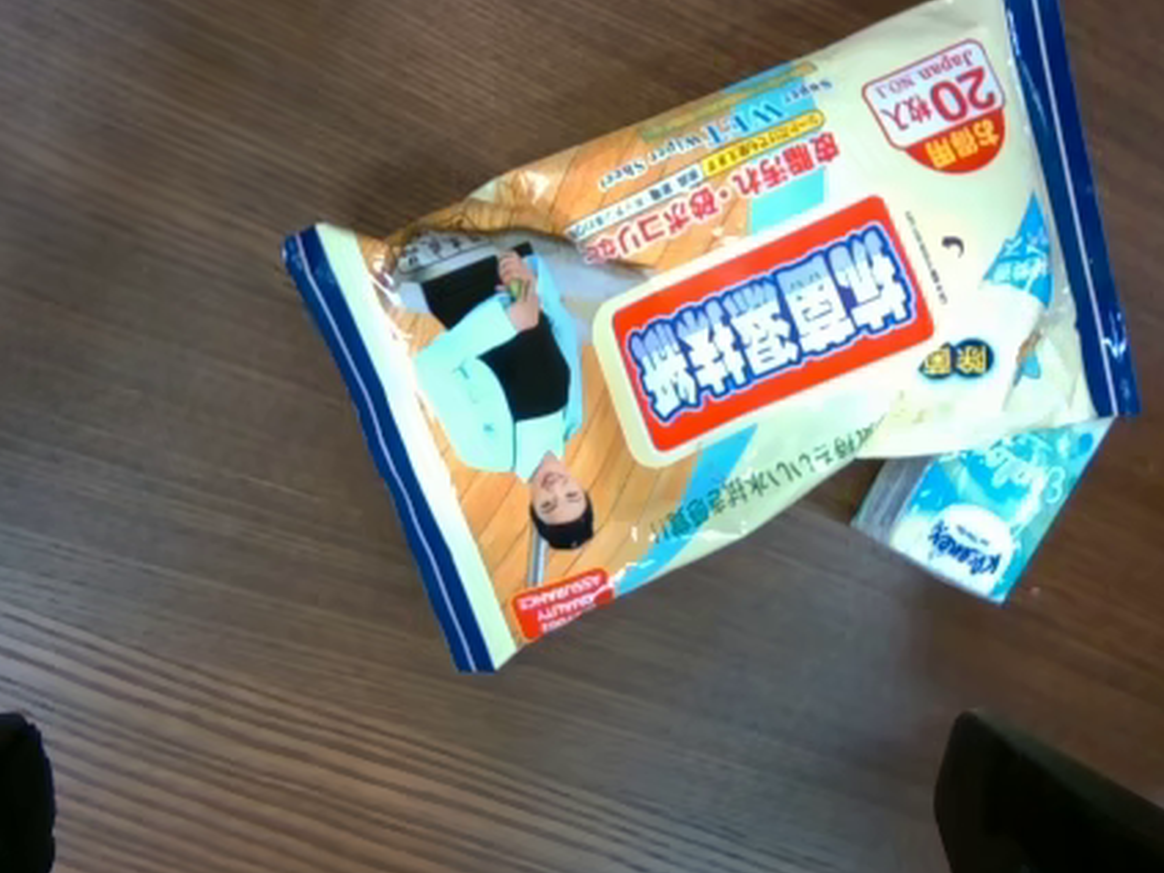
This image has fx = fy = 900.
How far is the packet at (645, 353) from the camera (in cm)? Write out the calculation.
Actual span: about 21.6 cm
Opposite edges: (376, 458), (1088, 183)
Span in the image = sqrt((1088 - 376)^2 + (458 - 183)^2) = 763 px
Distance from the camera = focal length * actual span / span in the image = 900 * 21.6 / 763 = 25.5 cm
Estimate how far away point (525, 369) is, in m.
0.234
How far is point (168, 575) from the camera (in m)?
0.273
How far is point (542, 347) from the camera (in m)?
0.234
